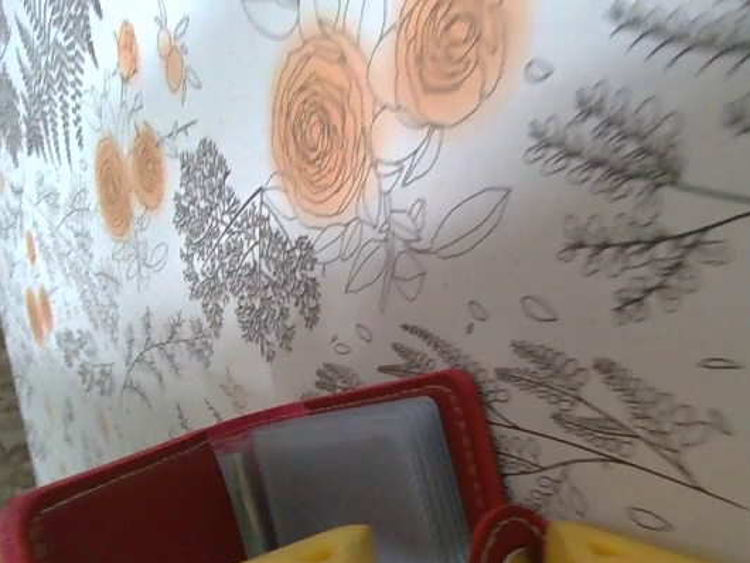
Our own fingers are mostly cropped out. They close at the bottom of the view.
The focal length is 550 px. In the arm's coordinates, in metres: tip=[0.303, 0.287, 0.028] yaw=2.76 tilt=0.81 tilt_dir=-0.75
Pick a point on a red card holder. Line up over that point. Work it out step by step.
Red card holder: pixel (98, 541)
Spot straight below the gripper: (462, 549)
Error right in the image ≈ -0.048 m
Error up in the image ≈ 0.001 m
Image right, in the arm's axes = (cos(yaw), sin(yaw)) = (cos(2.76), sin(2.76)) = (-0.928, 0.372)
Image up, in the arm's axes = (-sin(yaw), cos(yaw)) = (-0.372, -0.928)
Move = error right × image right + error up × image up = -0.048 × (-0.928, 0.372) + 0.001 × (-0.372, -0.928) = (0.044, -0.019) m
Goal = tip + move = (0.303, 0.287) + (0.044, -0.019) = (0.347, 0.268) m
Length of the move = √(0.044² + (-0.019)²) = 0.048 m
Lined up before the move (within 0.02 m)? 0.048 ≥ 0.02, so no
